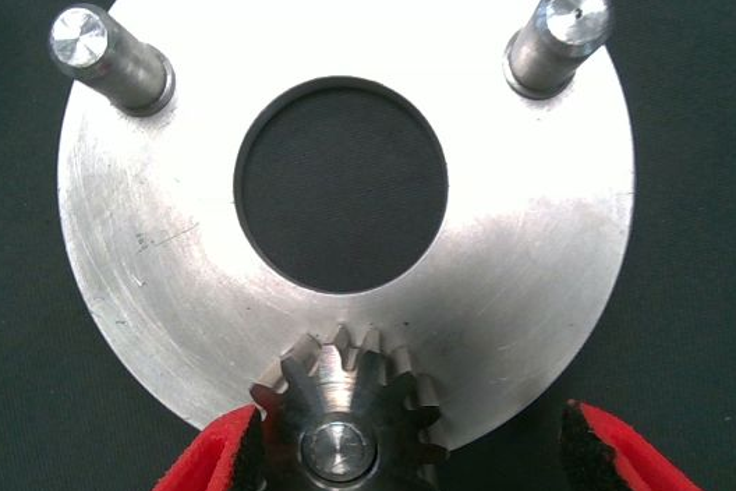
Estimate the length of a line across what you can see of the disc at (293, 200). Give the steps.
Physical span ≈ 13.5 cm
Endpoints: (60, 200), (632, 200)
Span in the image = 632 - 60 = 572 px
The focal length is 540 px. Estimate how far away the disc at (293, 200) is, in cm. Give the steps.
Depth = focal length · physical span / span in the image = 540 · 13.5 / 572 = 12.7 cm
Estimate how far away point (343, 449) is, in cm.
9.6
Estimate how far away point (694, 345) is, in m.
0.13
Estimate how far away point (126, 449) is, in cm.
13.8
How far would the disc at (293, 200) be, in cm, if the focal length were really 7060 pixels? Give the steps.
Depth = focal length · physical span / span in the image = 7060 · 13.5 / 572 = 166.6 cm
